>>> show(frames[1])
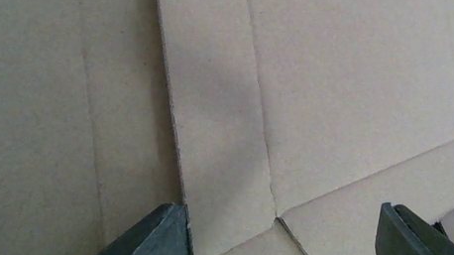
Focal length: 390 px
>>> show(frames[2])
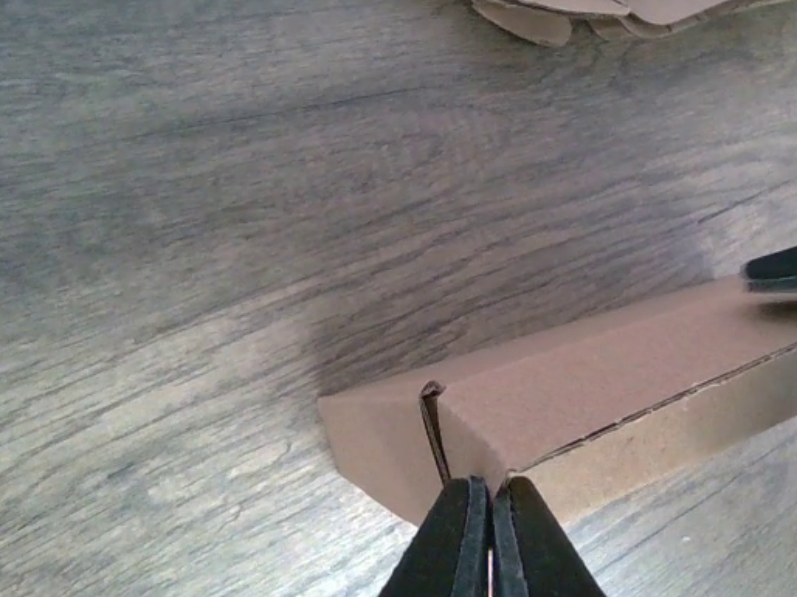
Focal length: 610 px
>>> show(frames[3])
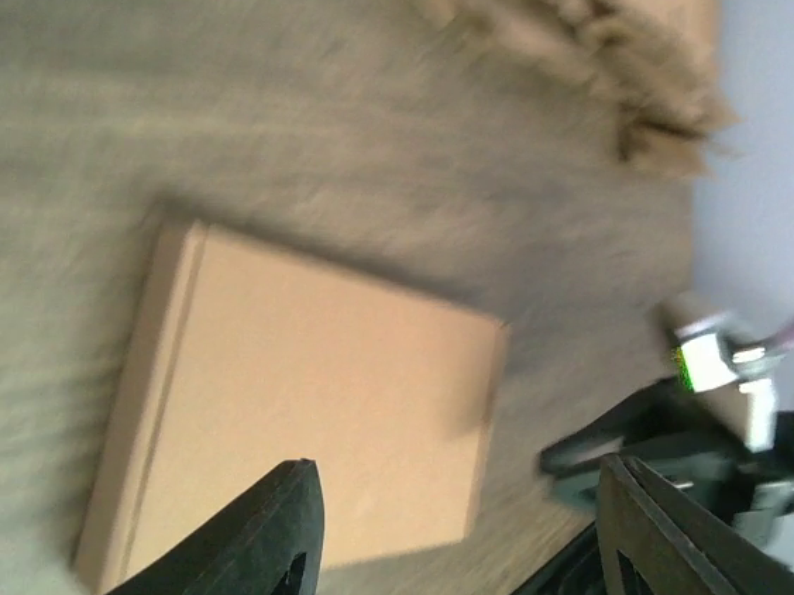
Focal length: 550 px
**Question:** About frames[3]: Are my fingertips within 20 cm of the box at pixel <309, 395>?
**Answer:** Yes

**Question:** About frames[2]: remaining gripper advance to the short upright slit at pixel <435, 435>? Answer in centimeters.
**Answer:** About 2.6 cm

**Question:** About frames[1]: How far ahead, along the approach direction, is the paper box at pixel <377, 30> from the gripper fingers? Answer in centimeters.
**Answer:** About 10.7 cm

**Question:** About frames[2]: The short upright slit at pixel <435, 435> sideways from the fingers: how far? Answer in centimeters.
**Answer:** 1.1 cm left

